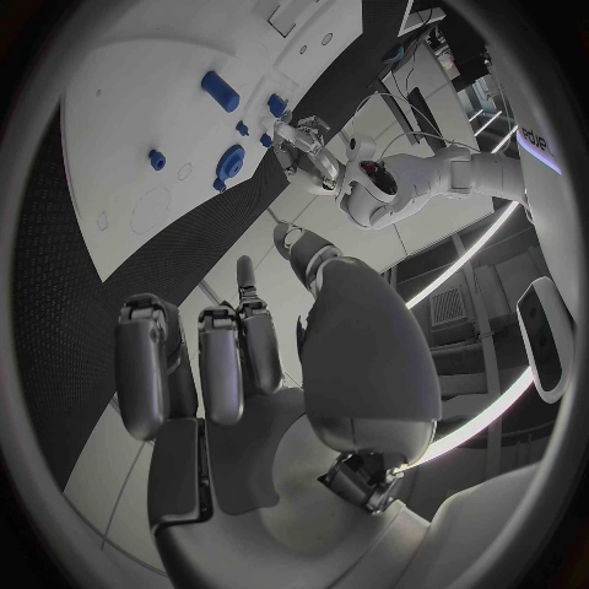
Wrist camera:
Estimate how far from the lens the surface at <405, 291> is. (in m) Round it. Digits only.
2.45

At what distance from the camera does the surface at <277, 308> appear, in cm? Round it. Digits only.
151

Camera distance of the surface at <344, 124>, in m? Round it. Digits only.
0.99

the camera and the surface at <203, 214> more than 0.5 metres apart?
no

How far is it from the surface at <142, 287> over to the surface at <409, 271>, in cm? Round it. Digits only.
323

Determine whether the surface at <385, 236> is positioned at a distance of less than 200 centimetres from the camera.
yes

